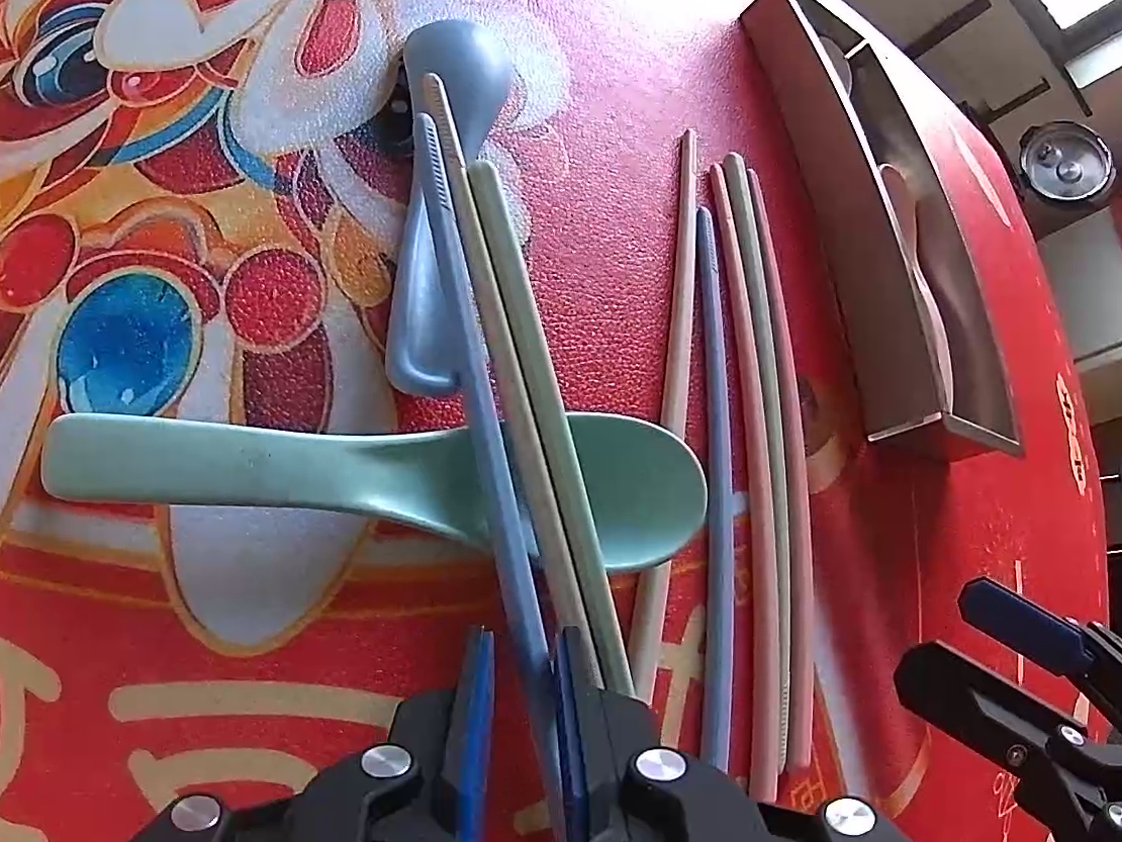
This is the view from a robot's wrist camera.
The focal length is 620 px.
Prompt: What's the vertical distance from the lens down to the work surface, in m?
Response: 0.133

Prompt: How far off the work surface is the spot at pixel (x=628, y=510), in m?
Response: 0.018

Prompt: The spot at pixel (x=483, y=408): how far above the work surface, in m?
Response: 0.022

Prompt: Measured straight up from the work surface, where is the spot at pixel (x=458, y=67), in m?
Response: 0.016

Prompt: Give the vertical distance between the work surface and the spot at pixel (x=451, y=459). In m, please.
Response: 0.016

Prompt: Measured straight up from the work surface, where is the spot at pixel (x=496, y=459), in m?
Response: 0.022

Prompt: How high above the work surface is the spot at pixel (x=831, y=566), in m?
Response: 0.000

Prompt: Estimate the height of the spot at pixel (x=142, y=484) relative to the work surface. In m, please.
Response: 0.016

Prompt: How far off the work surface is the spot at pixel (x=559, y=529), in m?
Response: 0.019

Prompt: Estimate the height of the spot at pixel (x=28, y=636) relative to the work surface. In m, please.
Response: 0.000

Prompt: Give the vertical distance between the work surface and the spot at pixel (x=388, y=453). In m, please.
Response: 0.017

